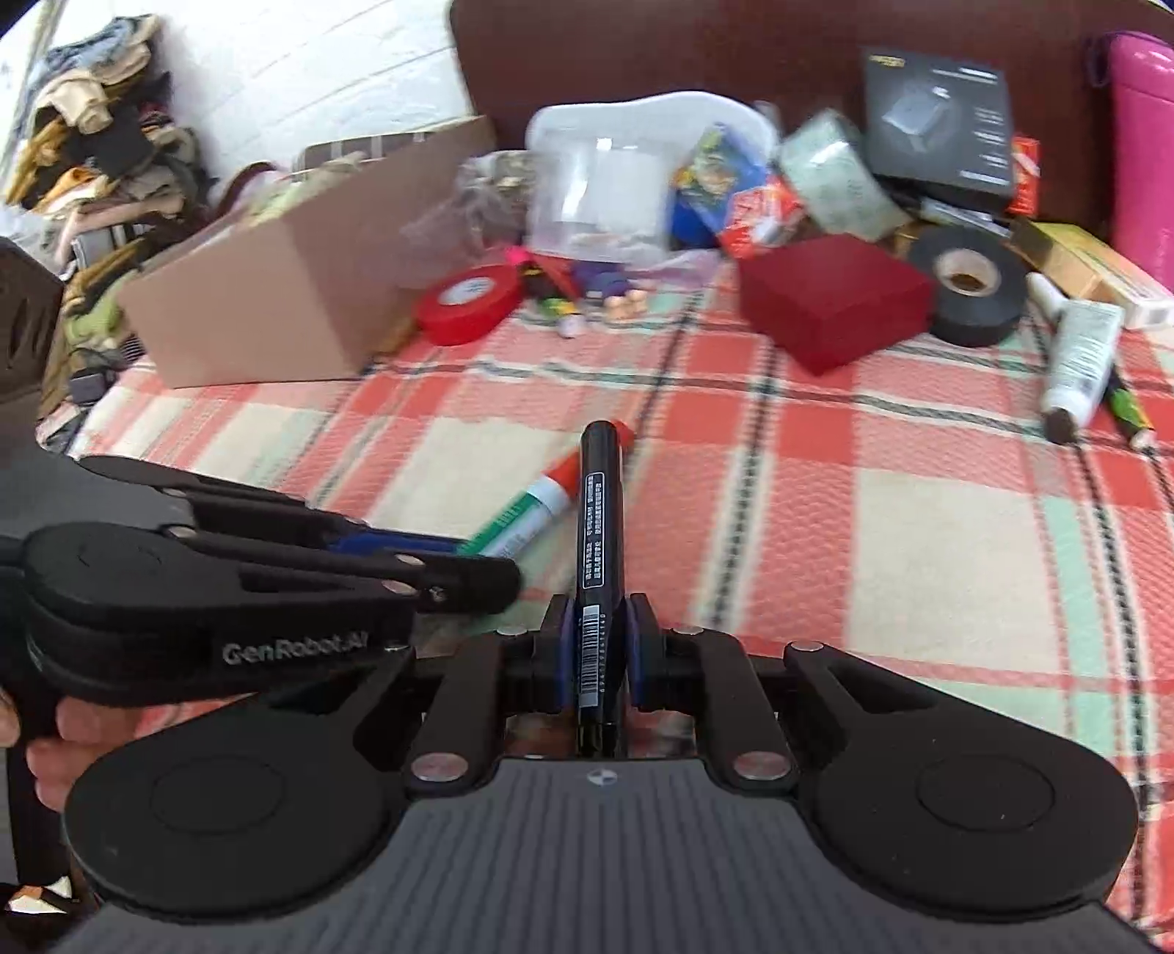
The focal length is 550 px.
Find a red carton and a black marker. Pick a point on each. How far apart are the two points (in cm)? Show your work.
Red carton: pixel (833, 299), depth: about 22.5 cm
Black marker: pixel (601, 621), depth: about 12.5 cm
Difference in the image plane: about 15.4 cm
Depth difference = 22.5 - 12.5 = 10.0 cm
Distance = sqrt(difference in the image plane^2 + depth difference^2) = sqrt(15.4^2 + 10.0^2) = 18.4 cm
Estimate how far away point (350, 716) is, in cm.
6.3
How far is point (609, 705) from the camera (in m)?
0.12
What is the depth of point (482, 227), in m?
0.36
